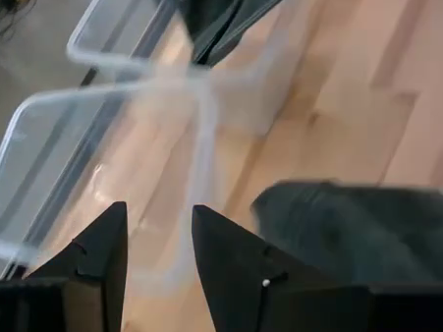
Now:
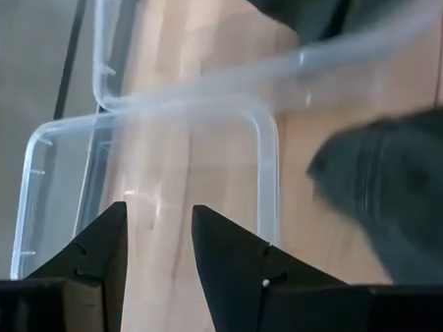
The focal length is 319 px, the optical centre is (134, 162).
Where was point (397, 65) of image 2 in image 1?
[358, 144]
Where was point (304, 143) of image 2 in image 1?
[262, 187]
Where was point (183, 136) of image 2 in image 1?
[165, 149]
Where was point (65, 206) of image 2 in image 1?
[41, 175]
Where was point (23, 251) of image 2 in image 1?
out of view
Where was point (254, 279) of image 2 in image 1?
on the gripper
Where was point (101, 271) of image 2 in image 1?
on the gripper
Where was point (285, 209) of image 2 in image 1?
hidden
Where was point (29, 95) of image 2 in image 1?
[52, 80]
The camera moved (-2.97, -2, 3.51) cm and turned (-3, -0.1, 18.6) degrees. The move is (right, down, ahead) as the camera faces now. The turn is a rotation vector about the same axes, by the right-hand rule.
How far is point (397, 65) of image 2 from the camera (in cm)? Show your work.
In image 1: (358, 144)
Lens distortion: small
With the camera's turn undone = (358, 144) rotated by (3, 0.1, -18.6) degrees = (341, 56)
Shift in x = 341 - 397 = -56 px
Pixels from centre = 341 - 134 = 207 px
Depth = (focal length * move right - pixels from centre * move ahead) / shift = (319 * (-2.97) - 207 * 3.51) / (-56) = (-947.43 - 726.57) / (-56) = -1674 / (-56) = 29.9 cm
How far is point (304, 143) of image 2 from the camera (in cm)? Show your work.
In image 1: (262, 187)
Lens distortion: small
With the camera's turn undone = (262, 187) rotated by (3, 0.1, -18.6) degrees = (261, 128)
Shift in x = 261 - 304 = -43 px
Pixels from centre = 261 - 134 = 127 px
Depth = (focal length * move right - pixels from centre * move ahead) / shift = (319 * (-2.97) - 127 * 3.51) / (-43) = (-947.43 - 445.77) / (-43) = -1393.2 / (-43) = 32.4 cm
